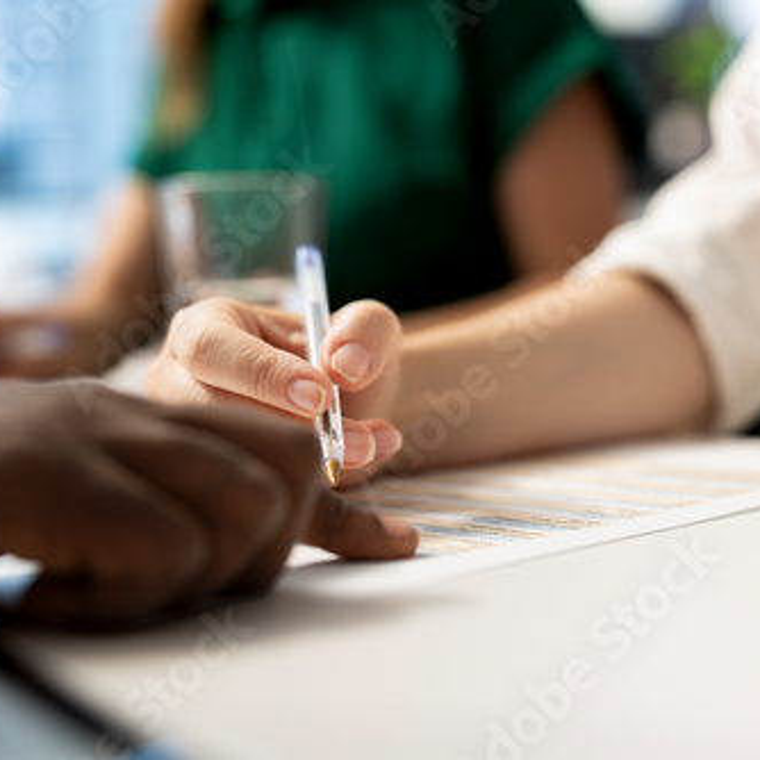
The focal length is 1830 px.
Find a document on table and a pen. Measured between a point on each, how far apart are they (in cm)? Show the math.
Document on table: at (585, 499), depth ≈ 78.3 cm
Pen: at (315, 344), depth ≈ 74.4 cm
Gap in the image plane ≈ 12.9 cm
Depth gap = 78.3 - 74.4 = 3.9 cm
Straight-line distance = √(gap in the image plane² + depth gap²) = √(12.9² + 3.9²) = 13.5 cm
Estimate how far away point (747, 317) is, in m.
1.004
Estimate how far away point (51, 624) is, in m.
0.582
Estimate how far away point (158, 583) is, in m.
0.574
